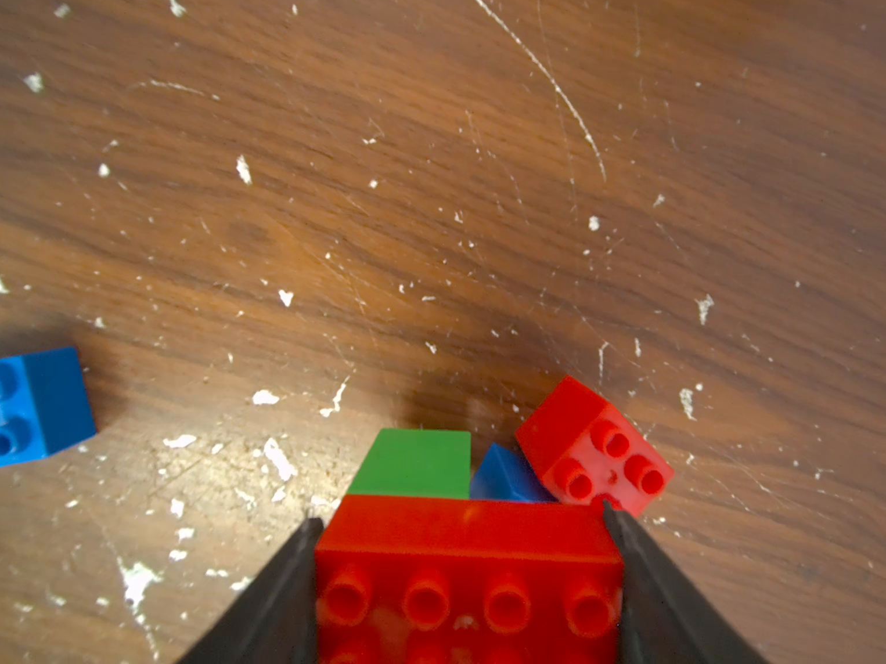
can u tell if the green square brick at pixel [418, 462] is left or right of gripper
left

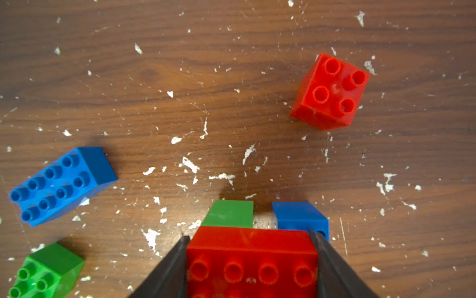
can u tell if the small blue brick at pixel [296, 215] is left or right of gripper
right

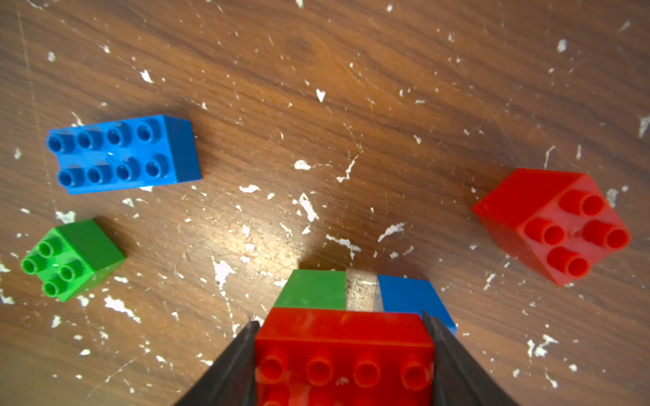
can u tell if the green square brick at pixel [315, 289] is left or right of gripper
left

